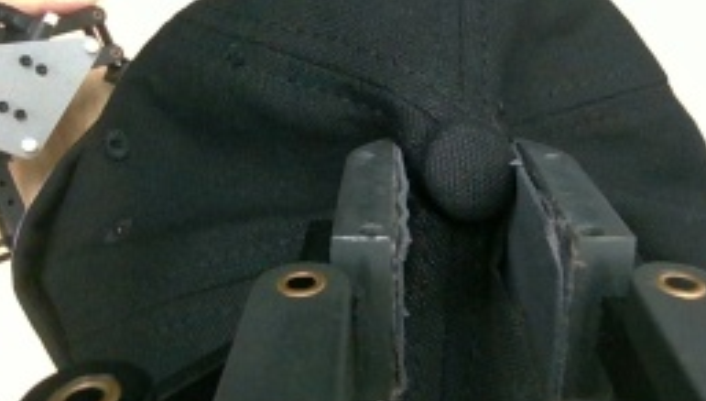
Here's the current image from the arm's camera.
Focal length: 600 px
(1) What's the spatial distance between the round button at <468, 171> and the spot at pixel <578, 328> (millimetres)?
Solution: 30 millimetres.
(2) What's the spatial distance between the spot at pixel <50, 155> and the spot at pixel <138, 152> (millimetres)?
Solution: 255 millimetres.
(3) What's the spatial distance between the spot at pixel <336, 48> and the spot at pixel <602, 265> (millimetres)?
Solution: 70 millimetres.
(4) What's the spatial distance between the spot at pixel <6, 53> and the spot at pixel <473, 157> (millimetres)?
Solution: 226 millimetres.
(5) the spot at pixel <473, 157> further than 200 millimetres from cam
Answer yes or no.
Solution: No.
